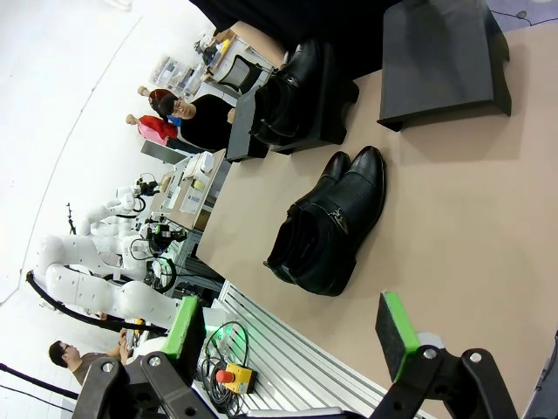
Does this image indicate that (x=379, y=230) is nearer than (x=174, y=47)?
Yes

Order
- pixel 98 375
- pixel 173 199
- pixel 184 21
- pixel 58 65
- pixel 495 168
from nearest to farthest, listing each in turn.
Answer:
1. pixel 98 375
2. pixel 495 168
3. pixel 173 199
4. pixel 58 65
5. pixel 184 21

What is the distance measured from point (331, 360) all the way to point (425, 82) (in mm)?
564

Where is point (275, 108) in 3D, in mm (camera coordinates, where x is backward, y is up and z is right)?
(-664, 234, -8)

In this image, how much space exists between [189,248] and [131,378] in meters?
2.137

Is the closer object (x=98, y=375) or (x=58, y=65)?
(x=98, y=375)

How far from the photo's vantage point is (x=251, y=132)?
30.16 inches

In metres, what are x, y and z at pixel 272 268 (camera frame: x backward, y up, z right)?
(-0.539, -0.090, -0.013)

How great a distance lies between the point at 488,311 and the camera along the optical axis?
291 mm

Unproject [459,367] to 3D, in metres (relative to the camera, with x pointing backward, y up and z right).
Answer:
(-0.095, -0.056, 0.067)

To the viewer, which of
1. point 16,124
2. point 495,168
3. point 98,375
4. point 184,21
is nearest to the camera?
point 98,375

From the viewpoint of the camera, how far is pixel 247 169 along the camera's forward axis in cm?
111.2

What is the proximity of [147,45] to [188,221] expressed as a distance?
188.21 inches

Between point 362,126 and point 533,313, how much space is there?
0.500 metres

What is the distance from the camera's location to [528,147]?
307mm

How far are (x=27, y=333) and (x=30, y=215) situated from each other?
1.880 meters

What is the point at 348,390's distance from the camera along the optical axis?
55.1cm

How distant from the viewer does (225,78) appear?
4.249m

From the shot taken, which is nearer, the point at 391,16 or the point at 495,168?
the point at 495,168

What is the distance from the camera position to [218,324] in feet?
3.497

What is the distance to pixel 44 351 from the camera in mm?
3246

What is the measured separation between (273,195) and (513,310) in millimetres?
667

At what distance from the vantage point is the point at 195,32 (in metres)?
5.555
